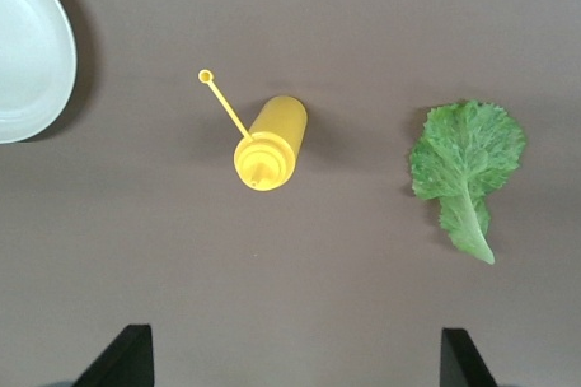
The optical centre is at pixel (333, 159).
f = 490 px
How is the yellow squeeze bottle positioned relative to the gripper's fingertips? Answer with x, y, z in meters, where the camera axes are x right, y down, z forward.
[-0.039, -0.066, 0.206]
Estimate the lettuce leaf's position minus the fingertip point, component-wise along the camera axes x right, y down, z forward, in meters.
[0.144, -0.063, 0.337]
